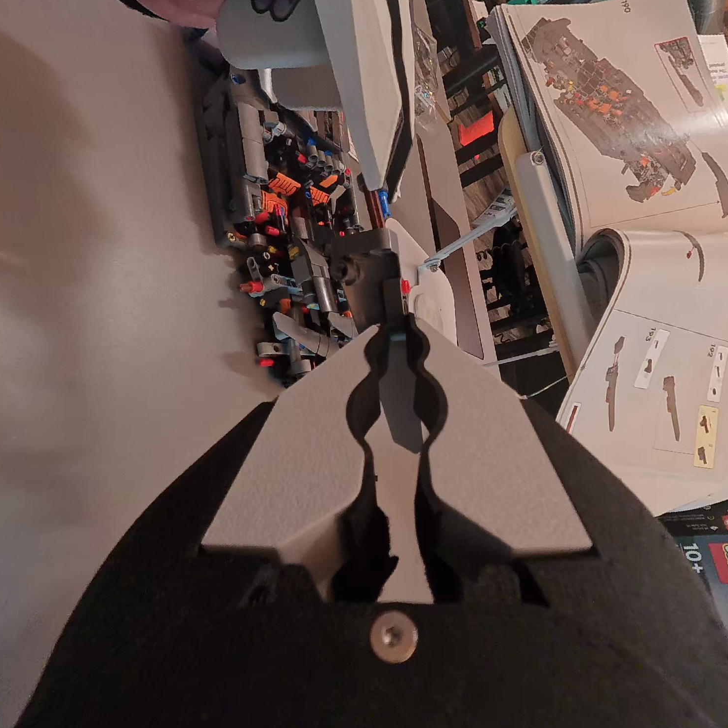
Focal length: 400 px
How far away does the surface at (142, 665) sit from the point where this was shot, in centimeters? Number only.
5.0
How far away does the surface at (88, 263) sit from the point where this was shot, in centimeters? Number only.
20.6
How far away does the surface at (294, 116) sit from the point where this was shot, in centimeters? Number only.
28.1
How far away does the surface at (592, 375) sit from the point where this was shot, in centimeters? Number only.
31.0
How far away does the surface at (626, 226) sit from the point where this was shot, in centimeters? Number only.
33.6
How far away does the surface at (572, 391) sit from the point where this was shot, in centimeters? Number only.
30.9
